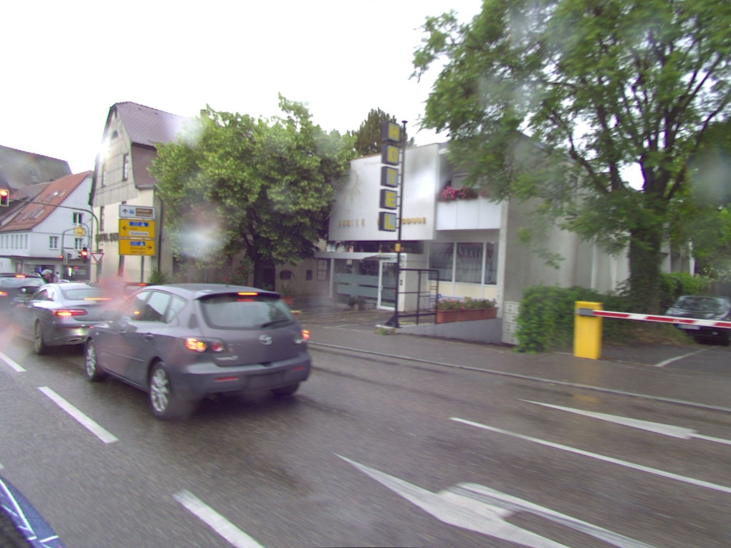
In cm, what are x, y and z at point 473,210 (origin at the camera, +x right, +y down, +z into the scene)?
(424, -243, 1777)

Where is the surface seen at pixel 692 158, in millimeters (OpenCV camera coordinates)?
(8881, -3042, 12199)

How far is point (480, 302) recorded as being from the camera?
15.6m

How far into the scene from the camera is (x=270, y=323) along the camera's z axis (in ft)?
16.5

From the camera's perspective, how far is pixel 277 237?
68.1ft

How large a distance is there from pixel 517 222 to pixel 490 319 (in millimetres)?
3790

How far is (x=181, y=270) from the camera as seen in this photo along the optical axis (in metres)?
22.8

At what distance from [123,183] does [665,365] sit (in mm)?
31034

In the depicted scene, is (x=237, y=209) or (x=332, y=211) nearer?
(x=237, y=209)

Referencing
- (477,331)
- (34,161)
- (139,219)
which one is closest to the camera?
(477,331)

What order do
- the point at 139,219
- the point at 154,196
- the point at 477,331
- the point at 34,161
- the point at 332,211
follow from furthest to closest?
the point at 34,161, the point at 139,219, the point at 154,196, the point at 332,211, the point at 477,331

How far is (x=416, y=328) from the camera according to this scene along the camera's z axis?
1321 centimetres

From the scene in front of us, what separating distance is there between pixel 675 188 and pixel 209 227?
17545 mm

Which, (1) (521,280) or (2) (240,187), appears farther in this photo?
(2) (240,187)

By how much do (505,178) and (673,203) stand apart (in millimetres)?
4514

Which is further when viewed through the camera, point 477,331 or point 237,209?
point 237,209

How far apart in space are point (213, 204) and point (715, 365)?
1943 cm

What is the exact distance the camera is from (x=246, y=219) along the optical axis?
2082 cm

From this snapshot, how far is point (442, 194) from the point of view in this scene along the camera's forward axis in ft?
60.8

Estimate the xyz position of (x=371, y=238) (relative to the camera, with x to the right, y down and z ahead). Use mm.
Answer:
(286, -1655, 21673)

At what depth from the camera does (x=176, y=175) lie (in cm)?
2159

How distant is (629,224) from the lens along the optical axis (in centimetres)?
1230

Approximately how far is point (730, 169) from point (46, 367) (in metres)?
15.5
